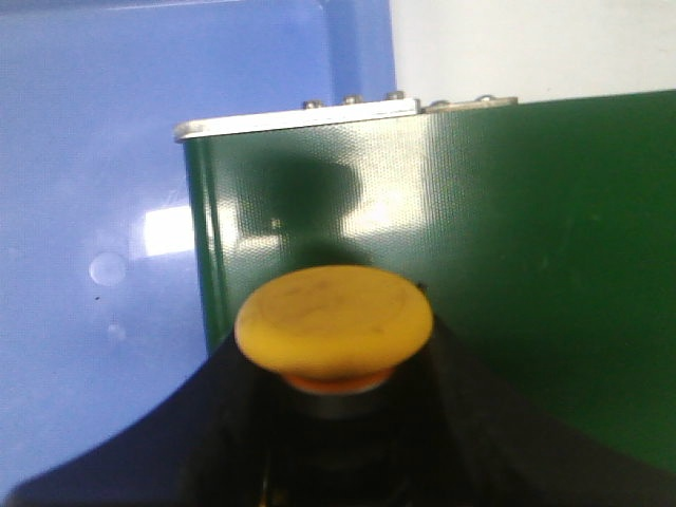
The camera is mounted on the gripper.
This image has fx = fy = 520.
farther from lens, point x=243, y=17 or point x=208, y=239 = point x=243, y=17
estimated depth of point x=381, y=271 = 5 inches
sensor-to-point x=87, y=296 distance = 9 inches
which farther point x=260, y=333 vs point x=451, y=163 = point x=451, y=163
point x=227, y=145 camera range = 7 inches
